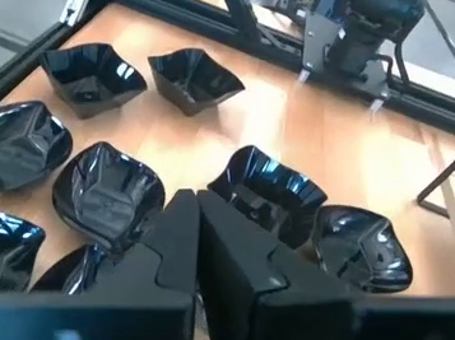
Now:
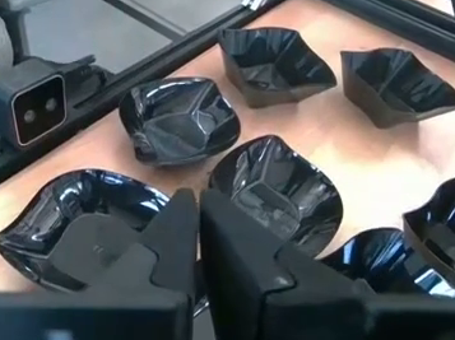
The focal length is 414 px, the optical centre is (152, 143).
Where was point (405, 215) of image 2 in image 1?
[210, 185]
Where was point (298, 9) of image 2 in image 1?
[112, 18]
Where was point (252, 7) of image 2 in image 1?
[70, 22]
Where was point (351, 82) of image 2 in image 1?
[160, 82]
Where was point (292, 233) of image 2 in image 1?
[130, 222]
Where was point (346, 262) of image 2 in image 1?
hidden
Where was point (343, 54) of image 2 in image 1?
[150, 59]
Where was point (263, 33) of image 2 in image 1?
[80, 50]
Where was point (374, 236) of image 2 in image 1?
hidden
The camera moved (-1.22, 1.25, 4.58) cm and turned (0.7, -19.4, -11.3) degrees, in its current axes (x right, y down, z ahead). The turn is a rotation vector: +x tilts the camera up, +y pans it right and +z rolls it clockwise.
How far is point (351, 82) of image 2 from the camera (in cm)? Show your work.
In image 1: (160, 82)
Lens distortion: small
Corrected for the turn = (160, 82) rotated by (-0.7, 19.4, 11.3) degrees = (318, 100)
Shift in x = 318 - 351 = -33 px
Pixels from centre = 318 - 152 = 166 px
Depth = (focal length · move right - pixels from centre · move ahead) / shift = (414 · (-1.22) - 166 · 4.58) / (-33) = (-505.08 - 760.28) / (-33) = -1265.36 / (-33) = 38.3 cm
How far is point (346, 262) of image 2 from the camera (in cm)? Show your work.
In image 1: hidden, so can't triangulate
Depth by eye ≈ 24.8 cm
